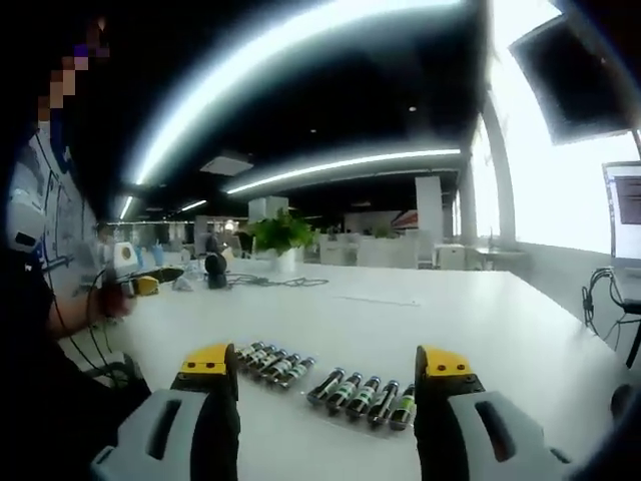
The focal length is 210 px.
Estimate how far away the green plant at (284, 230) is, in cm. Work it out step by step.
True size ≈ 28.0 cm
Endpoints: (255, 240), (306, 223)
Size in pixels = √((306 − 255)² + (240 − 223)²) = 54 px
Distance from the camera = focal length × true size / size in pixels = 210 × 28.0 / 54 = 108.9 cm
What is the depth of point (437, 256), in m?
2.780
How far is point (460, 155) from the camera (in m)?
3.634
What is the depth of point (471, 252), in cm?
213.1
